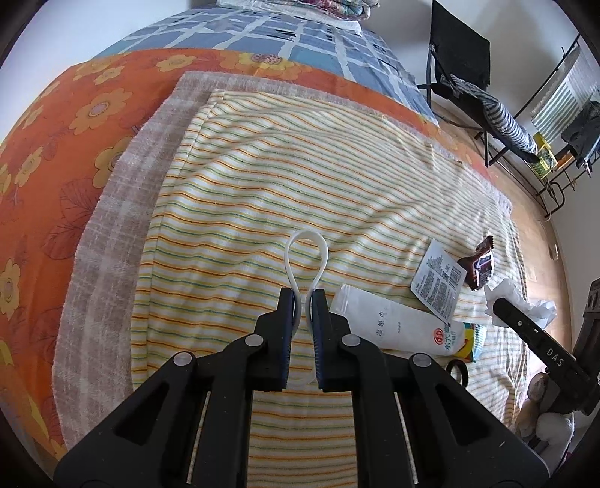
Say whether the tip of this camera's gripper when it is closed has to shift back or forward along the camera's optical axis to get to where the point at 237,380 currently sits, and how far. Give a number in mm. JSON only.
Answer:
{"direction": "back", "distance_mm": 74}

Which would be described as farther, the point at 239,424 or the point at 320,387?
the point at 320,387

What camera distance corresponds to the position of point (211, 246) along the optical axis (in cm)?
15.2

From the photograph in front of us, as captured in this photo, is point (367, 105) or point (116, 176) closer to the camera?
point (116, 176)

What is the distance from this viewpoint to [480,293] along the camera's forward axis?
0.218m

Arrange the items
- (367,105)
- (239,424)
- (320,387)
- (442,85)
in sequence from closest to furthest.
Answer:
(239,424) → (320,387) → (367,105) → (442,85)

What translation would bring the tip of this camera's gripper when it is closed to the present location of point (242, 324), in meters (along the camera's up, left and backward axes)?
(-0.021, 0.037, -0.007)

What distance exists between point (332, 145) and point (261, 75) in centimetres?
18.9

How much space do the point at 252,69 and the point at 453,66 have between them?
1297mm

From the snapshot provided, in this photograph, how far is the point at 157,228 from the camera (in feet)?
0.473

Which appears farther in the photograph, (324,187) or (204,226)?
(324,187)

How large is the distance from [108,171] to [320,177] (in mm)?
213

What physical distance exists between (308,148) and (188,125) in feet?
0.407

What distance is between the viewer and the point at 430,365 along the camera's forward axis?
6.1cm

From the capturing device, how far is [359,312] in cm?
15.4

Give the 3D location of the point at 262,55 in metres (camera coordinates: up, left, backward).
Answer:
(0.334, 0.071, -0.325)

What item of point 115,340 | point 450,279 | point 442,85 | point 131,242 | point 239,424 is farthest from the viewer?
point 442,85

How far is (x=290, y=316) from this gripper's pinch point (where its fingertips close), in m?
0.036

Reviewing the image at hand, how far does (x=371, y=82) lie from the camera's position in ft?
1.438

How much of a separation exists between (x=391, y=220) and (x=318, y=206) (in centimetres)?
7.4

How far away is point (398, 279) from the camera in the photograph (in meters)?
0.186

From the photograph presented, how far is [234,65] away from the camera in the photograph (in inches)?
11.36

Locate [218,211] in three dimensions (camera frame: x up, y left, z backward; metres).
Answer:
(0.019, 0.061, -0.163)

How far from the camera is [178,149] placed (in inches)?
6.83

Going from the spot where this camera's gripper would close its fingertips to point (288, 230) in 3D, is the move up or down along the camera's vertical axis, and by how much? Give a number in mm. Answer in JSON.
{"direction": "up", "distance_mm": 40}

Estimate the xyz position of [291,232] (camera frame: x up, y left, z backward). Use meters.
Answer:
(0.004, 0.007, -0.173)

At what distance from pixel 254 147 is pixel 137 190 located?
11.1cm
